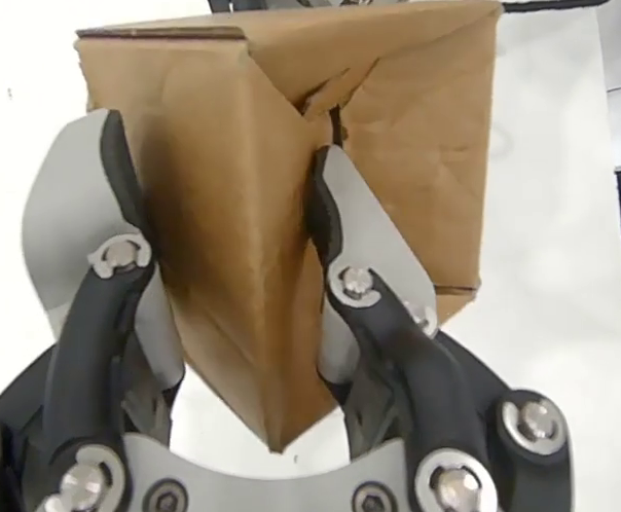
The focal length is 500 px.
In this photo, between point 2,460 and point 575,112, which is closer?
point 2,460

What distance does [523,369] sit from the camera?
0.346 m

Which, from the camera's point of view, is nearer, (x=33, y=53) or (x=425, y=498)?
(x=425, y=498)

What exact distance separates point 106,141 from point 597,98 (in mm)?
372

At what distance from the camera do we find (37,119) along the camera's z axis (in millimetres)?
344

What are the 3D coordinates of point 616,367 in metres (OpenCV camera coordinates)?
(0.197, 0.071, 0.347)

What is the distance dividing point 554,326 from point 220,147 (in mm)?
313

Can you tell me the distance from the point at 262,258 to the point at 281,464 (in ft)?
0.874

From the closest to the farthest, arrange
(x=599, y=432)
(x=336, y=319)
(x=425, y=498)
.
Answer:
(x=425, y=498) < (x=336, y=319) < (x=599, y=432)

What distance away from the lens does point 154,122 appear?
0.369ft

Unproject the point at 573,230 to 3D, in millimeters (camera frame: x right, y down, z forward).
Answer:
(179, -18, 352)

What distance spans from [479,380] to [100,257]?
0.071m

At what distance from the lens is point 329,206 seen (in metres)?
0.110

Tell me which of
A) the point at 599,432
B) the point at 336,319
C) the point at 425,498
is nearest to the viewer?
the point at 425,498

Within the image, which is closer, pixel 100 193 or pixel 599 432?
pixel 100 193

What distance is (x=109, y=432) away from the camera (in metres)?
0.073

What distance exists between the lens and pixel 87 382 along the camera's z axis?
7.6cm

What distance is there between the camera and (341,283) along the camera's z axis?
3.76 inches

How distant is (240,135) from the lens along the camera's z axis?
94 mm

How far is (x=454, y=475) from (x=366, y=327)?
27 mm

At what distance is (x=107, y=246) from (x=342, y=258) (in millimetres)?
46

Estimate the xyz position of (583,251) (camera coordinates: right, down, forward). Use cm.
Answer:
(18.4, -0.4, 35.1)

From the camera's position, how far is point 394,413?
84 millimetres
